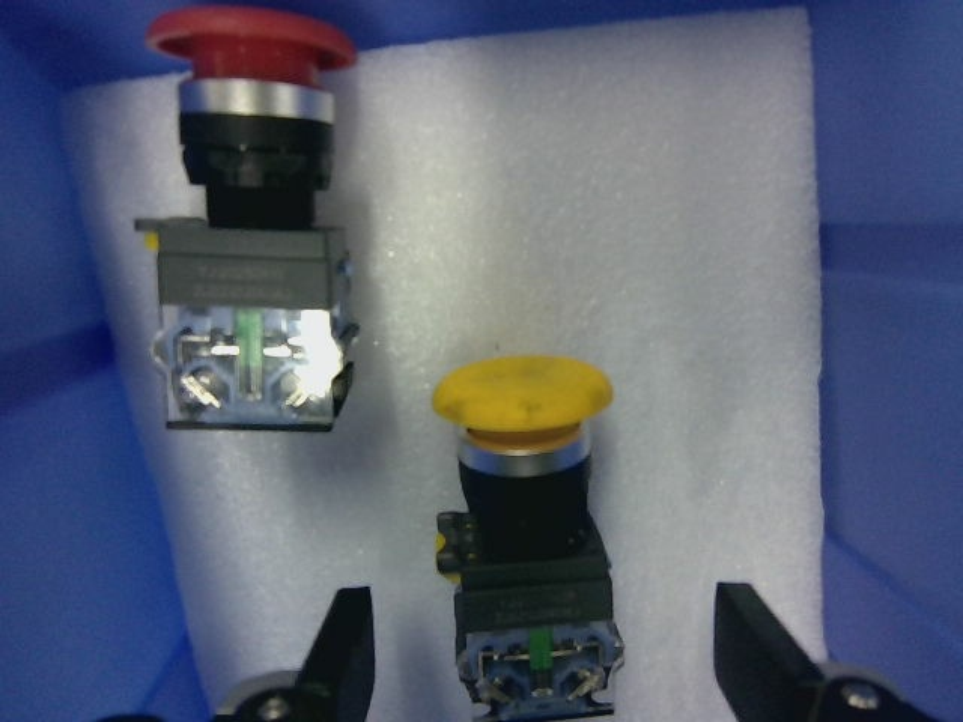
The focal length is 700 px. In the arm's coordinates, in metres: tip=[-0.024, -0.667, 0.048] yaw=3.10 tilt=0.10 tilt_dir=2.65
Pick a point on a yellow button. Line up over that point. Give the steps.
Yellow button: at (525, 513)
Where the gripper would land: (540, 613)
Offset right in the image ≈ -0.004 m
Offset up in the image ≈ 0.026 m
Image right, in the arm's axes = (cos(yaw), sin(yaw)) = (cos(3.10), sin(3.10)) = (-0.999, 0.042)
Image up, in the arm's axes = (-sin(yaw), cos(yaw)) = (-0.042, -0.999)
Move = offset right · image right + offset up · image up = -0.004 · (-0.999, 0.042) + 0.026 · (-0.042, -0.999) = (0.003, -0.026) m
Goal = tip + move = (-0.024, -0.667) + (0.003, -0.026) = (-0.021, -0.693) m
Length of the move = √(0.003² + (-0.026)²) = 0.026 m
Lined up before moving (within 0.02 m)? 0.026 ≥ 0.02, so no
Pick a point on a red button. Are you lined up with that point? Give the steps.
Red button: at (253, 226)
Where the gripper would land: (540, 613)
Offset right in the image ≈ -0.057 m
Offset up in the image ≈ 0.088 m
Image right, in the arm's axes = (cos(yaw), sin(yaw)) = (cos(3.10), sin(3.10)) = (-0.999, 0.042)
Image up, in the arm's axes = (-sin(yaw), cos(yaw)) = (-0.042, -0.999)
Move = offset right · image right + offset up · image up = -0.057 · (-0.999, 0.042) + 0.088 · (-0.042, -0.999) = (0.053, -0.090) m
Goal = tip + move = (-0.024, -0.667) + (0.053, -0.090) = (0.029, -0.757) m
Length of the move = √(0.053² + (-0.090)²) = 0.104 m
Lined up (within 0.02 m)? 0.104 ≥ 0.02, so no
